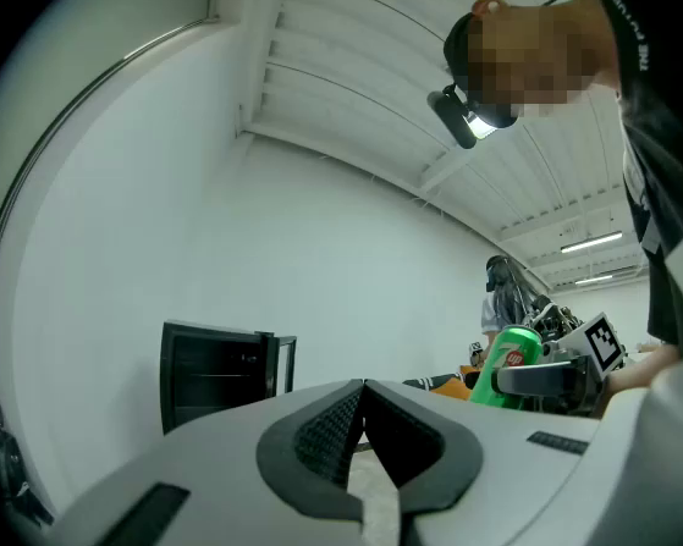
Determine whether the surface at (x=482, y=145) is positioned farther from the camera than the surface at (x=483, y=205). (yes/no) Answer: No
distance from camera to the surface at (x=372, y=305)? Answer: About 1.69 meters
Measured from the camera, is the surface at (x=238, y=200) farther than the surface at (x=200, y=320)? (yes/no) Answer: Yes
What's the camera's distance to the surface at (x=427, y=302)? Answer: About 1.94 meters
The surface at (x=323, y=283) is how far from the camera? Answer: About 1.57 meters
